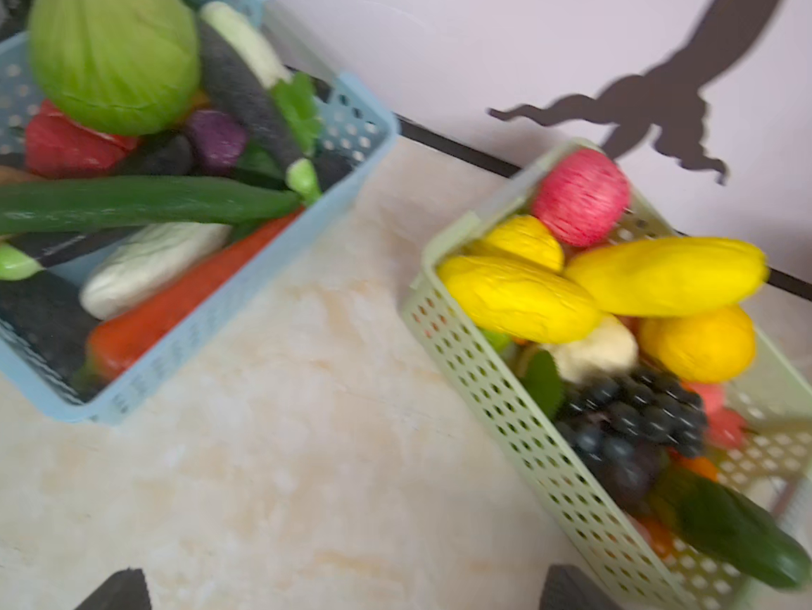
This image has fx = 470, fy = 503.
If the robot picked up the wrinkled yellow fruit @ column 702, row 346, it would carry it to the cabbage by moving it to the left in the frame.
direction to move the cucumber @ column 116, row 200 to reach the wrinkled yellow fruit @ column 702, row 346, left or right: right
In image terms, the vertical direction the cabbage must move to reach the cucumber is down.
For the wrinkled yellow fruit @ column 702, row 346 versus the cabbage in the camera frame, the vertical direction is down.
